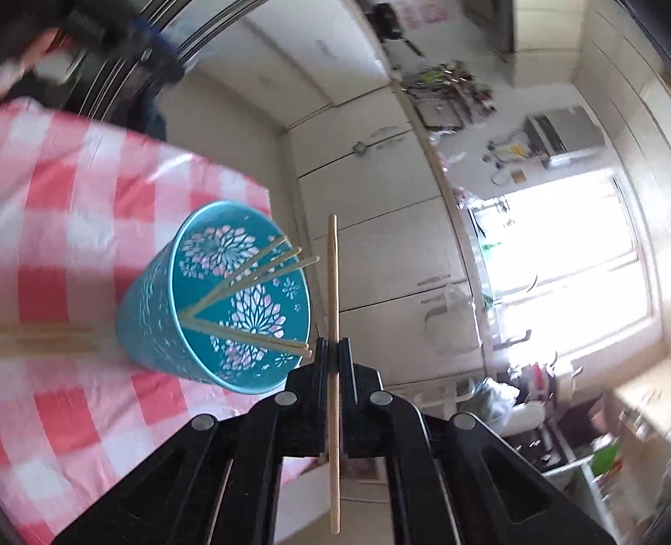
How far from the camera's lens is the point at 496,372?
3.105 ft

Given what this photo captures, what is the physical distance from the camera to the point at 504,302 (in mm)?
1470

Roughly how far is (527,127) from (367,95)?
3.830 ft

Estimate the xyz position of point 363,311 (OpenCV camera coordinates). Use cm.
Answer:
(13.8, 19.5, 131.6)

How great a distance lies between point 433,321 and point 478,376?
0.35 meters

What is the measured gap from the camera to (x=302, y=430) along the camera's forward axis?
0.07 m

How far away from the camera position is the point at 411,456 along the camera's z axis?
5.2 cm

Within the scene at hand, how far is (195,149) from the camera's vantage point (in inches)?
37.08

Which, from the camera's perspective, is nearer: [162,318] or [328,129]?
[162,318]

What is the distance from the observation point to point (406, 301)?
123.0 centimetres

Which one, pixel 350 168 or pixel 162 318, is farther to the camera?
pixel 350 168

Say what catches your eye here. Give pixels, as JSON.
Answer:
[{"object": "single chopstick", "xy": [332, 269]}]

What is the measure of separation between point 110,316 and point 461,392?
3.672 feet

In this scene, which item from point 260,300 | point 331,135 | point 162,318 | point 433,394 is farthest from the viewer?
point 331,135

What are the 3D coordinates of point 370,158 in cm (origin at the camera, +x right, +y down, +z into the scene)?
(18.7, -61.1, 132.8)

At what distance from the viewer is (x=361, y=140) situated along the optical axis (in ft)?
4.43

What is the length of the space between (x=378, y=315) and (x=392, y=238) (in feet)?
1.26

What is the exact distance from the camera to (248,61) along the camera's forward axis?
91.9 centimetres
